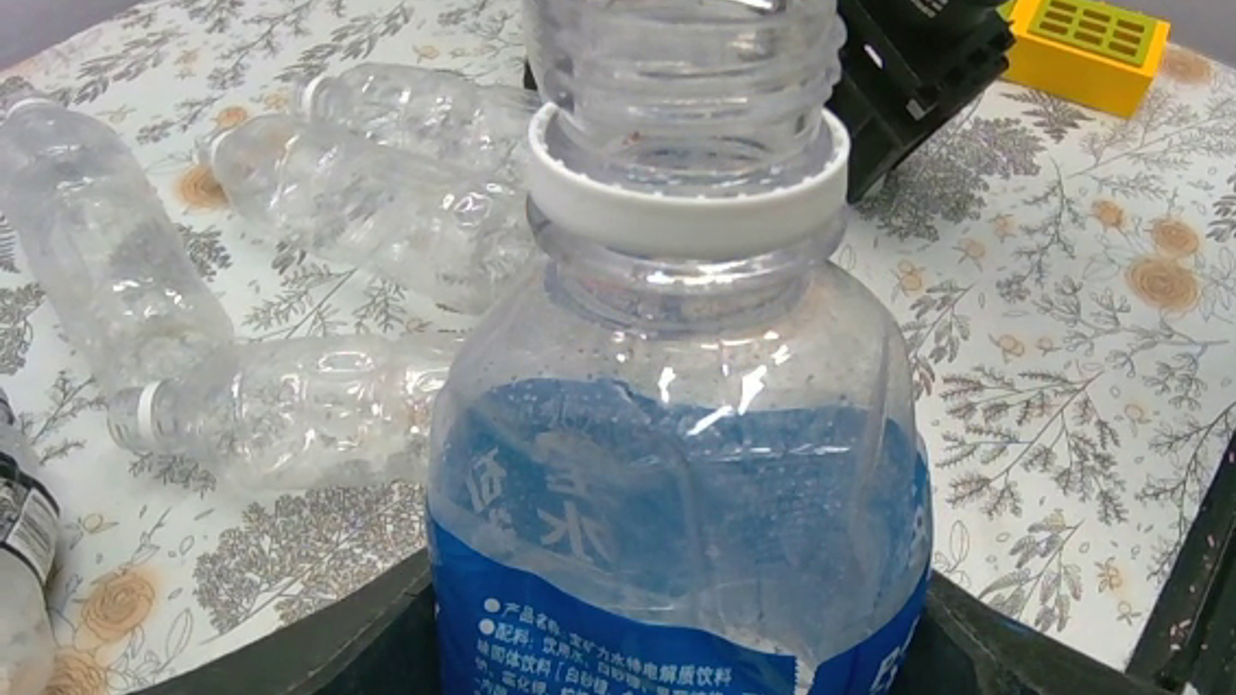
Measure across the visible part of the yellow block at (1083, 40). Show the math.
Physical span ≈ 6.9 cm
Edges: (1066, 99), (1096, 1)
Span in pixels = sqrt((1096 - 1066)^2 + (99 - 1)^2) = 102 px
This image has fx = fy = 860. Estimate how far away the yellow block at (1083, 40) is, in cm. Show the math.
Distance = focal length * physical span / span in pixels = 860 * 6.9 / 102 = 58.2 cm
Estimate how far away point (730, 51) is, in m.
0.071
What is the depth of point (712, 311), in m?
0.087
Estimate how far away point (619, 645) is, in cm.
9.6
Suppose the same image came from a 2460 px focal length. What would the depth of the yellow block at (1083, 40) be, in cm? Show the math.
Distance = focal length * physical span / span in pixels = 2460 * 6.9 / 102 = 166.4 cm
